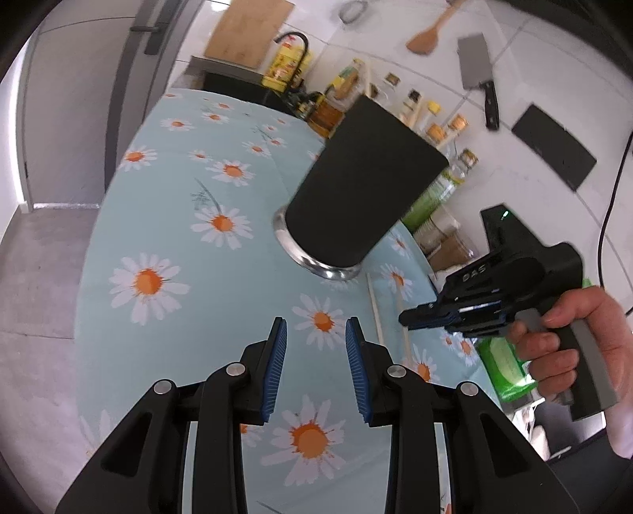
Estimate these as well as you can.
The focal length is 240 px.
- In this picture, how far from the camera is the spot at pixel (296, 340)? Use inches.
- The spot at pixel (296, 340) sits about 7.4 in away.
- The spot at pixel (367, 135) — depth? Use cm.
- It's roughly 16.9 cm from the lens.
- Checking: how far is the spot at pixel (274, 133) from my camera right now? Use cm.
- Its depth is about 45.9 cm.
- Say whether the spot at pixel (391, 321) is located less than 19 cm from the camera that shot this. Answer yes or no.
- No.
